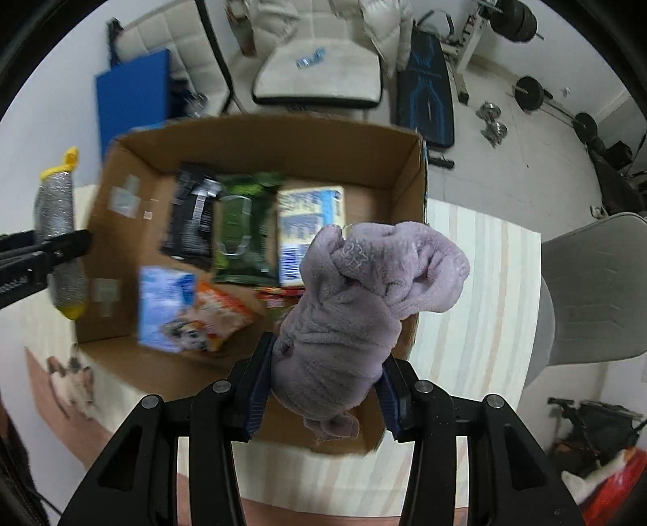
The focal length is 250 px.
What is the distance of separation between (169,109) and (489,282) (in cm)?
89.4

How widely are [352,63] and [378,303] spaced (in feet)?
2.891

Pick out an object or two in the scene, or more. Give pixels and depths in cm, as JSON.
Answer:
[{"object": "crumpled lilac cloth", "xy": [364, 300], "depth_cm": 9.0}, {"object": "blue box", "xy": [166, 308], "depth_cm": 22.6}]

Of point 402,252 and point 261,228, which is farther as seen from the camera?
point 261,228

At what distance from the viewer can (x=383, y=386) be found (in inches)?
3.37

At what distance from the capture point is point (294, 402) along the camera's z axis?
9.0cm

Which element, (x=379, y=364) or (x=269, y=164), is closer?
(x=379, y=364)

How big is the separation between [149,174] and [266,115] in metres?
0.201

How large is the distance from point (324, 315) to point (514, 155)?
153.1 centimetres

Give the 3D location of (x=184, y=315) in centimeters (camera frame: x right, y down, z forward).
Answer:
(-13.8, 4.3, 21.9)

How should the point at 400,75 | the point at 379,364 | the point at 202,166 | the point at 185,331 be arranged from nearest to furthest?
1. the point at 379,364
2. the point at 185,331
3. the point at 202,166
4. the point at 400,75

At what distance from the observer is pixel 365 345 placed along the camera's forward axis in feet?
0.279

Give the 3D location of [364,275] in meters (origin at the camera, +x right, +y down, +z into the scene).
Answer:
(0.015, 0.001, 0.090)

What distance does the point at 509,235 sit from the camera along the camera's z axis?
0.259 m

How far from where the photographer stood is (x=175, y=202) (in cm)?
24.3

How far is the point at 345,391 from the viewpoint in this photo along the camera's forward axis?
0.085 meters

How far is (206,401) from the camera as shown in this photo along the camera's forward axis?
0.211ft

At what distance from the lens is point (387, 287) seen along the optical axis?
0.298ft
